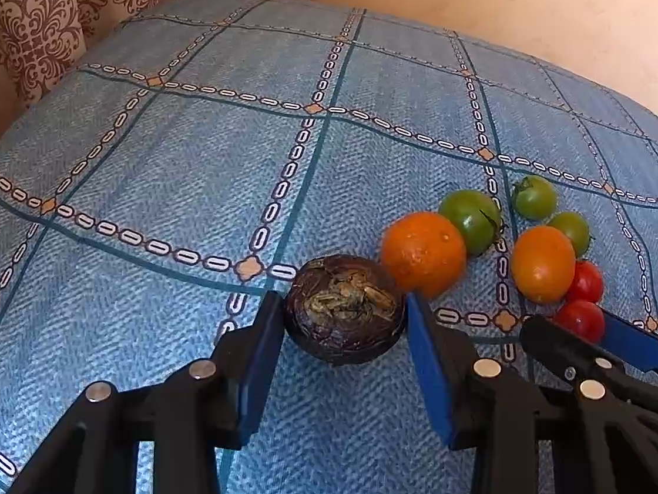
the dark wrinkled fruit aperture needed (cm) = 3.8
